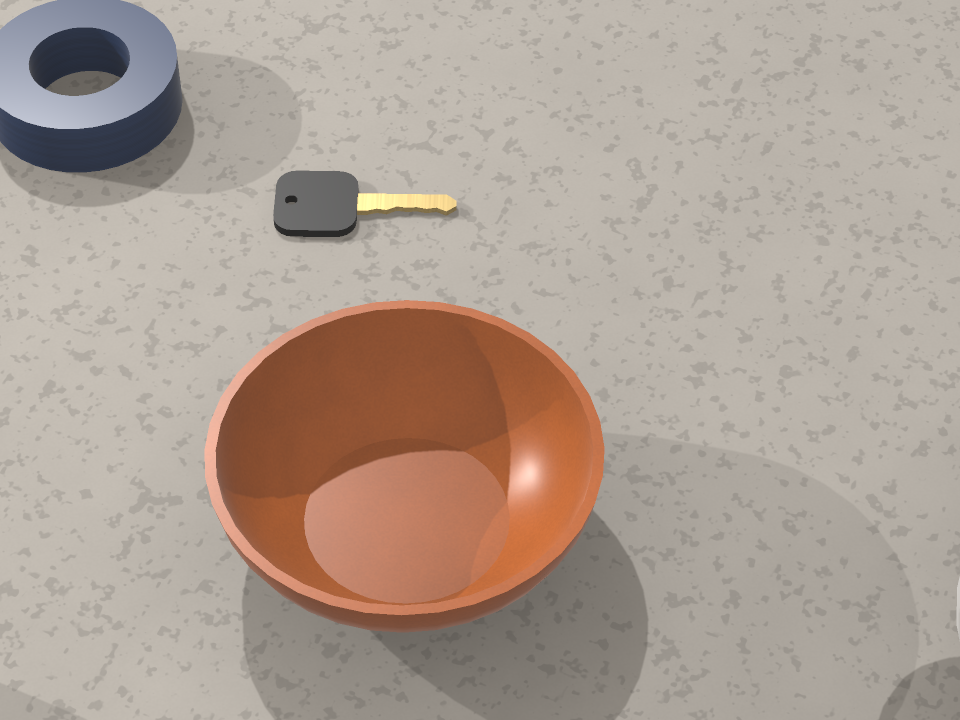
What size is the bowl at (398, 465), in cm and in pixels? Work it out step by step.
Actual size ≈ 10.6 cm
Opposite edges: (205, 452), (601, 479)
Apparent size = √((601 - 205)² + (479 - 452)²) = 397 px
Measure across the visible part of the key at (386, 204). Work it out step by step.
Actual size ≈ 5.6 cm
Opposite edges: (274, 204), (455, 204)
Apparent size = 455 - 274 = 181 px
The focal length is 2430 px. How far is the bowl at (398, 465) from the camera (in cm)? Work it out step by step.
Depth = focal length × actual size / apparent size = 2430 × 10.6 / 397 = 64.9 cm
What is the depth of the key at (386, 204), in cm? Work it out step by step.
Depth = focal length × actual size / apparent size = 2430 × 5.6 / 181 = 75.2 cm
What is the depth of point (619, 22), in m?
0.811
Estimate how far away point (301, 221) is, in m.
0.747
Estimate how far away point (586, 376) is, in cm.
71.1
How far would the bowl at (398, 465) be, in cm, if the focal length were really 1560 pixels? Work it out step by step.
Depth = focal length × actual size / apparent size = 1560 × 10.6 / 397 = 41.7 cm
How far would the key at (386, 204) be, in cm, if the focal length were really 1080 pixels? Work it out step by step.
Depth = focal length × actual size / apparent size = 1080 × 5.6 / 181 = 33.4 cm
